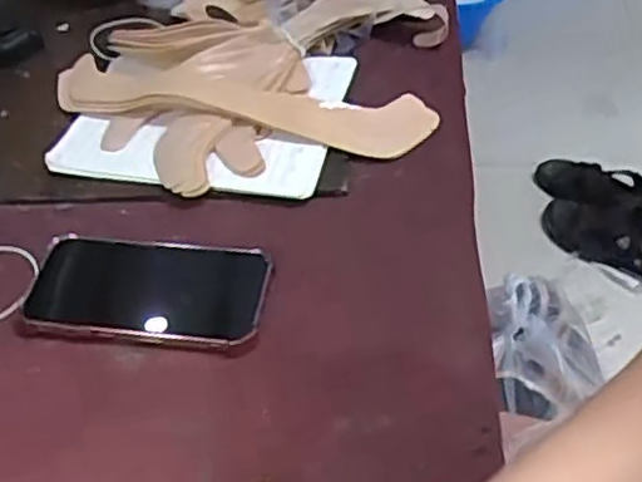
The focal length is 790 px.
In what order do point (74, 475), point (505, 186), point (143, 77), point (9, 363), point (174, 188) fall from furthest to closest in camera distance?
point (505, 186) > point (143, 77) > point (174, 188) > point (9, 363) > point (74, 475)

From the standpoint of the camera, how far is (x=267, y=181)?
55.0cm

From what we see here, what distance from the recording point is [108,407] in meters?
0.43

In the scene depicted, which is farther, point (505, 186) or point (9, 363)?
point (505, 186)

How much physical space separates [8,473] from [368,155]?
0.31 m

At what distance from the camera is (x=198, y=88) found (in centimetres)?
59.3

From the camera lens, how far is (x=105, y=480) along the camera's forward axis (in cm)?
40.8

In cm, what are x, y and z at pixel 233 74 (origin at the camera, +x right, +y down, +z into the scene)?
(-6.7, -12.8, 60.6)

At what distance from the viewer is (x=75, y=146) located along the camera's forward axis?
58.2 centimetres

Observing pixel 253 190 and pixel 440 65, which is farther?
pixel 440 65

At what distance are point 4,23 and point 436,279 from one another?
1.559ft

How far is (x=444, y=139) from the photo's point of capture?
58.2cm

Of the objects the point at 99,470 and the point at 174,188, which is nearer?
the point at 99,470

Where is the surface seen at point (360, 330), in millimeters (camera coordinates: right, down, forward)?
(23, 52, 463)

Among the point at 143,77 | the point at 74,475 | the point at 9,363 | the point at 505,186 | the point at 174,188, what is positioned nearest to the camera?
the point at 74,475

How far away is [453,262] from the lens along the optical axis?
49.6 cm

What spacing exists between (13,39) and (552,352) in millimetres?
794

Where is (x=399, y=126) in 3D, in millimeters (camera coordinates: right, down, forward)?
(58, -84, 585)

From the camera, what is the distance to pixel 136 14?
0.72 metres

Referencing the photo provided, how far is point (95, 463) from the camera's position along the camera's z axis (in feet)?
1.35

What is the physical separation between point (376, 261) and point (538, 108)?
1.62 meters

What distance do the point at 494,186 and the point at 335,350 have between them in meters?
1.31

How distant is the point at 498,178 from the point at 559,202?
264 millimetres
